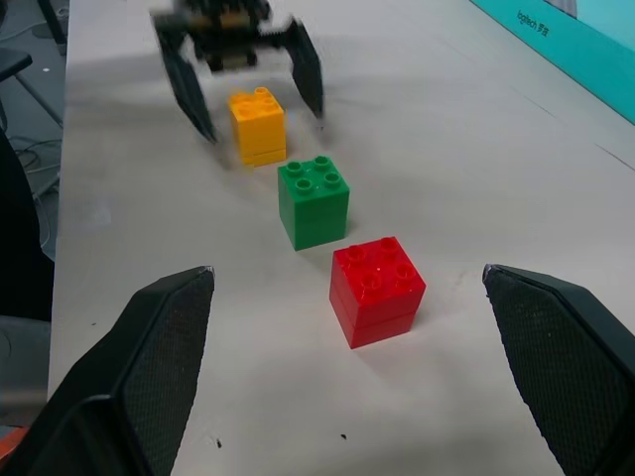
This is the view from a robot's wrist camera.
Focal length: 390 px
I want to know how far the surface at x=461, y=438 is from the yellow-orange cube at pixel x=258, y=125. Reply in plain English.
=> The distance is about 20 centimetres.
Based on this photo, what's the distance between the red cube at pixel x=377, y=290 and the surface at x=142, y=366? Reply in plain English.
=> About 11 centimetres, straight-line.
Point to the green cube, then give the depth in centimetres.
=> x=314, y=203, 20 centimetres
